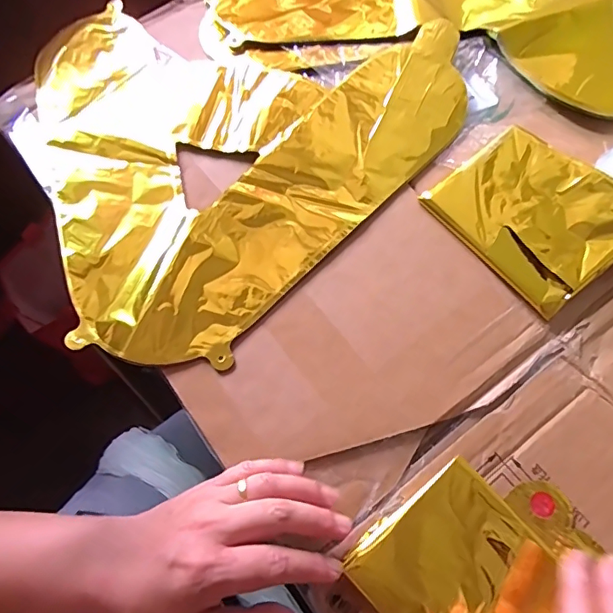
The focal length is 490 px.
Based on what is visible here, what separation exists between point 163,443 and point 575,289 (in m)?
0.45

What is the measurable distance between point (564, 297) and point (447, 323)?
0.296ft

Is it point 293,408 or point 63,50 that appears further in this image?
point 63,50

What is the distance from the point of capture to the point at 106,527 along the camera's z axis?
0.938ft

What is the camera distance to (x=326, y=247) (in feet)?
1.30

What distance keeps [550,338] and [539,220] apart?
0.10 m

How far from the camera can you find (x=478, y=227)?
0.40 m

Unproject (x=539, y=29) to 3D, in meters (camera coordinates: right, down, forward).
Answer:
(0.228, -0.270, 0.492)

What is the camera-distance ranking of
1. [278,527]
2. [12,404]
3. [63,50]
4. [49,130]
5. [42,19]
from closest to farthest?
[278,527], [49,130], [63,50], [42,19], [12,404]

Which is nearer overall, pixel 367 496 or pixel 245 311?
pixel 367 496

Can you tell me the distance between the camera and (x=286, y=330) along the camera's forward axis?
366 mm

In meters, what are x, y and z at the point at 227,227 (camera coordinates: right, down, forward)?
(-0.063, -0.062, 0.395)

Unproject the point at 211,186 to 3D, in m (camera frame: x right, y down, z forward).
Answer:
(-0.080, -0.100, 0.420)

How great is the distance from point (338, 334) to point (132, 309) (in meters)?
0.15

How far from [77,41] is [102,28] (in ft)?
0.10

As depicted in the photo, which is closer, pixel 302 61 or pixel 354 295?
pixel 354 295

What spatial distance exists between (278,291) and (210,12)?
32.7cm

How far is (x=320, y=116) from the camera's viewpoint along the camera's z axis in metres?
0.45

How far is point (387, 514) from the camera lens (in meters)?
0.32

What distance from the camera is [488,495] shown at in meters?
0.32

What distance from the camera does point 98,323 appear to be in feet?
1.19

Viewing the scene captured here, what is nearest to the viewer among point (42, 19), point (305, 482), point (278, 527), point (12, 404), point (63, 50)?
point (278, 527)

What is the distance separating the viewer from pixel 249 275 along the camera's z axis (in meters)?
0.38
